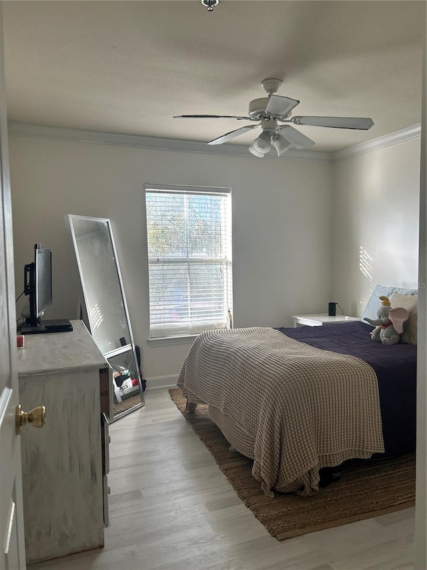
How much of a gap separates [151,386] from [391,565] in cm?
288

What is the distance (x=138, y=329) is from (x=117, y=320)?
1.11 feet

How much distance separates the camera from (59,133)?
150 inches

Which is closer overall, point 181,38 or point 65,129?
point 181,38

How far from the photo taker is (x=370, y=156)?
441 centimetres

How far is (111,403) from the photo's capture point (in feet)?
6.53

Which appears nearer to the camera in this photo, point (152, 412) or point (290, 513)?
point (290, 513)

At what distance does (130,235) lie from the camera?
13.7ft

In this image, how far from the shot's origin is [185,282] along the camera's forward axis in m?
4.46

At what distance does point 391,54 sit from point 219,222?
2451 millimetres

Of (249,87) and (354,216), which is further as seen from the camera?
(354,216)

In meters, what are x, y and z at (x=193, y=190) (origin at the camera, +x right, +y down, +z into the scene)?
(-0.21, -0.98, 4.38)

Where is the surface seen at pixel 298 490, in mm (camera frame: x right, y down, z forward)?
(468, 1131, 2334)

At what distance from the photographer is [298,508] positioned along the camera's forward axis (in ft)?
7.21

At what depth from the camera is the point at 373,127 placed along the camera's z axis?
12.5 feet

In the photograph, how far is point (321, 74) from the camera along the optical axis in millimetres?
2684

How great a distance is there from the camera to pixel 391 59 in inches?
96.2

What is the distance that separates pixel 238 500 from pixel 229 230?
2.88 m

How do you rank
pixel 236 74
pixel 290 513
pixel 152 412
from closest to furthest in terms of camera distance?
pixel 290 513, pixel 236 74, pixel 152 412

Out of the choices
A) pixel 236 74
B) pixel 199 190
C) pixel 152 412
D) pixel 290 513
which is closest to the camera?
pixel 290 513

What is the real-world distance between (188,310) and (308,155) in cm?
223

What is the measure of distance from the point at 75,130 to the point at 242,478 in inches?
126

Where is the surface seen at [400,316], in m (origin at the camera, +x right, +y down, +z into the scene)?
(1.39, 0.23, 3.15)
